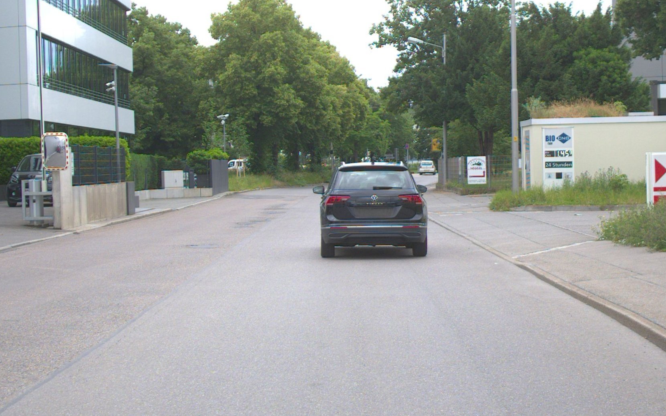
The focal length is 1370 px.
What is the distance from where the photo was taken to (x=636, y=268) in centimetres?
1790

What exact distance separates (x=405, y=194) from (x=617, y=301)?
8.19 m

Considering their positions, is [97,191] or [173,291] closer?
[173,291]

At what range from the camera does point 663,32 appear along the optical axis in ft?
165

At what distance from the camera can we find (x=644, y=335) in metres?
11.9

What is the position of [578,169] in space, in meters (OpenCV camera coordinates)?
(7.89, -1.21, 44.05)

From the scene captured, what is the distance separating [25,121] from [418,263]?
115ft

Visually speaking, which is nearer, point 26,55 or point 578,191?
point 578,191

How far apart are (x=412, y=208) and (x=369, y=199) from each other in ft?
2.37

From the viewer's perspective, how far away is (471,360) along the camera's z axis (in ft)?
35.1

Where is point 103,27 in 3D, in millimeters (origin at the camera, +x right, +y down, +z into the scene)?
(-11110, -8656, 66369)

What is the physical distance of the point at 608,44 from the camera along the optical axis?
63528mm

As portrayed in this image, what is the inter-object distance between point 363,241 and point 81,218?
1469 cm

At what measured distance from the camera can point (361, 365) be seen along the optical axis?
10.5 meters

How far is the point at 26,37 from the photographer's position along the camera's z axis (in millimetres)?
53255

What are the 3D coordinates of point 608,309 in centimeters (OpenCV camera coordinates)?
(280, 103, 1393)

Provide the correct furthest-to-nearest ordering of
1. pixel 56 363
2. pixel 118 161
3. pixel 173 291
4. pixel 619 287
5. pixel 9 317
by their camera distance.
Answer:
pixel 118 161
pixel 173 291
pixel 619 287
pixel 9 317
pixel 56 363

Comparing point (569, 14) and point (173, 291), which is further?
point (569, 14)

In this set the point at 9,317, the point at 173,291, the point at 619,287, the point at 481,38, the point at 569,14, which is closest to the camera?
the point at 9,317

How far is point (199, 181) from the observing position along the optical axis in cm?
7211

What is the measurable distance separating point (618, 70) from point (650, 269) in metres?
45.7

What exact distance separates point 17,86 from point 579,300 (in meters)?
41.6

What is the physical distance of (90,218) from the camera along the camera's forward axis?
119 feet
